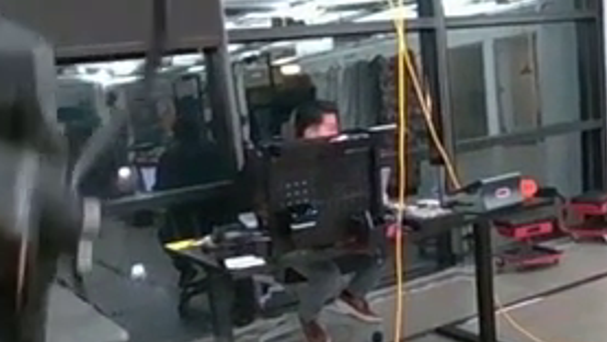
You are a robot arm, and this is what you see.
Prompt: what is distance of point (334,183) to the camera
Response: approximately 271.5 cm

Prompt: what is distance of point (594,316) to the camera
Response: approximately 381.5 cm

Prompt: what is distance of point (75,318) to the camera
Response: approximately 118.9 cm

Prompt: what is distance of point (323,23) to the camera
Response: approximately 438.7 cm

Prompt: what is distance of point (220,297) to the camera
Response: approximately 292.2 cm

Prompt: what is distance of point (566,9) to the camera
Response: approximately 551.0 cm

